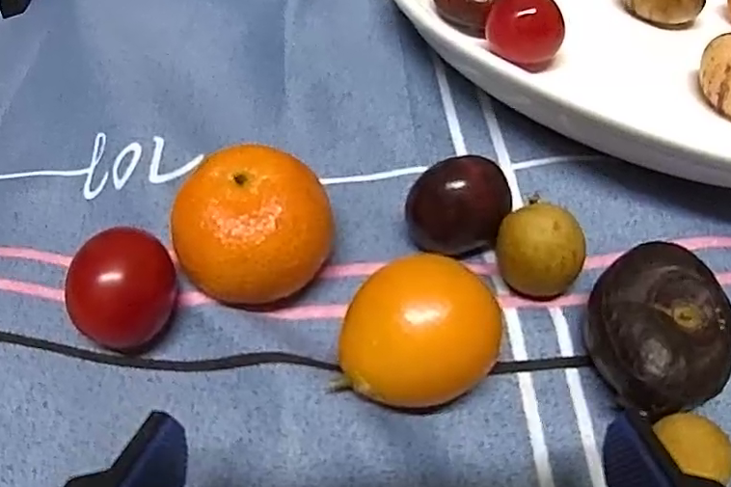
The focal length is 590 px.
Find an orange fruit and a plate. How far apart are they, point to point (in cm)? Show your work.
Orange fruit: at (250, 220), depth: about 14.6 cm
Plate: at (620, 89), depth: about 22.4 cm
Gap in the image plane: about 14.2 cm
Depth gap = 22.4 - 14.6 = 7.8 cm
Total distance = sqrt(gap in the image plane^2 + depth gap^2) = sqrt(14.2^2 + 7.8^2) = 16.2 cm
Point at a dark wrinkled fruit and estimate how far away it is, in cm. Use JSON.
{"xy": [663, 324], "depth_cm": 13.6}
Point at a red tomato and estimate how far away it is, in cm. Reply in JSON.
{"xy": [121, 281], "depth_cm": 13.9}
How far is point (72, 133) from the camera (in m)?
0.203
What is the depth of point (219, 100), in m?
0.212
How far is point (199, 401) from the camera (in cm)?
14.4
